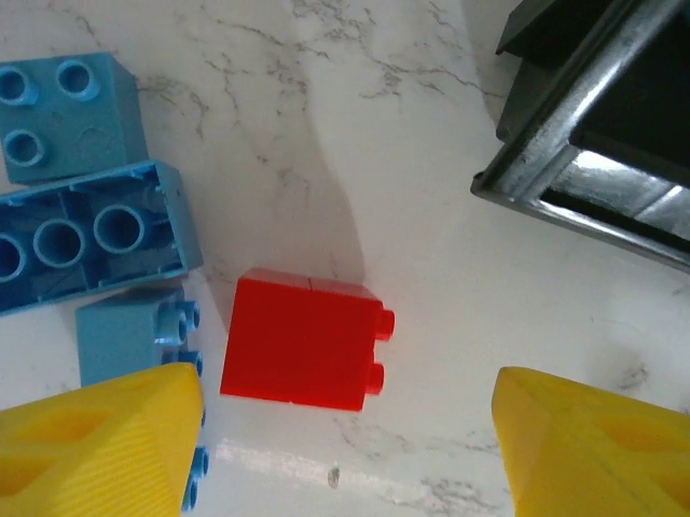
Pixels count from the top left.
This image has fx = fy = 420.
Counting only the direction the gripper points, the small light-blue brick at pixel (135, 329) is ahead of the jaw tips by 1.5cm.
The TCP must translate sideways to align with the small light-blue brick at pixel (135, 329), by 5.5cm to the left.
The distance from the fingertips to the small red studded plastic brick at pixel (307, 343) is 2.1cm.
